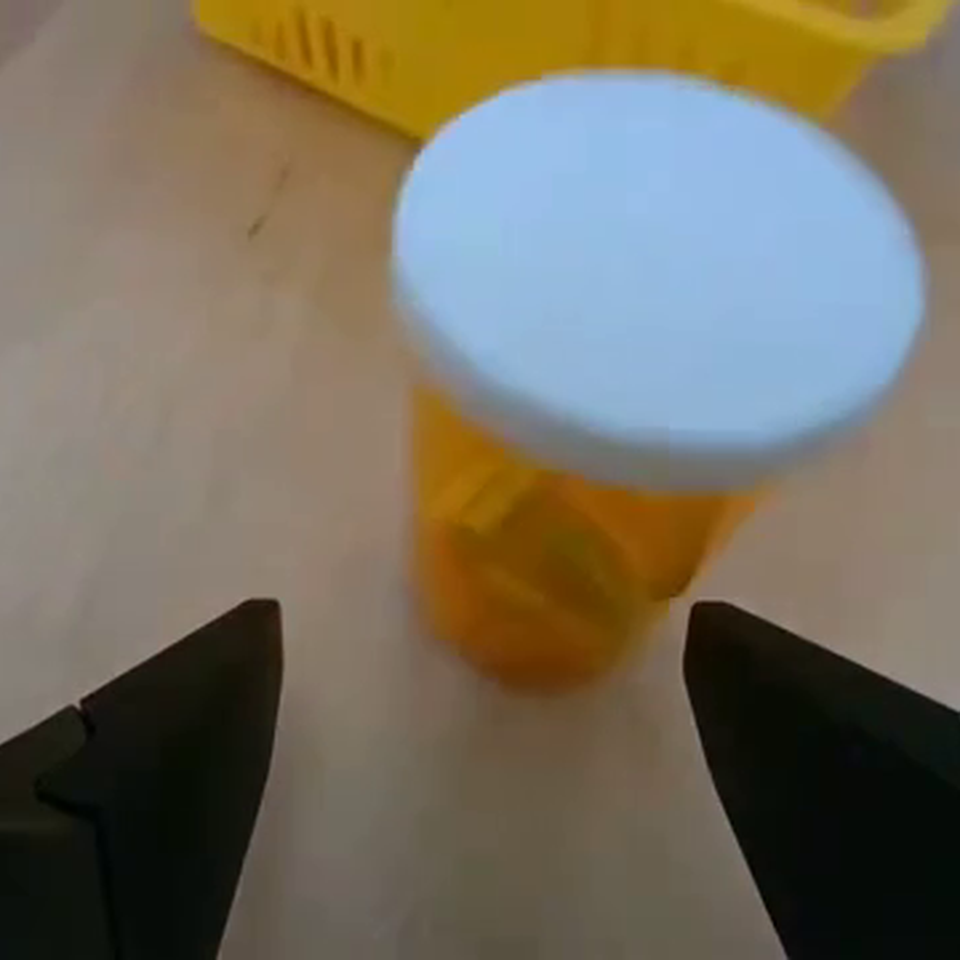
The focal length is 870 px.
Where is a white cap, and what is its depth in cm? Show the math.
Pixel: (657, 257)
Edge pixels: (396, 281), (921, 281)
Size in the image = 921 - 396 = 525 px
Actual size ~ 4.6 cm
Depth = focal length * actual size / size in the image = 870 * 4.6 / 525 = 7.6 cm
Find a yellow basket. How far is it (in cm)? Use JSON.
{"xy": [409, 57], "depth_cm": 16.6}
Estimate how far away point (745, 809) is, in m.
0.084
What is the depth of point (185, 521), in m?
0.136
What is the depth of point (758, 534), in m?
0.138
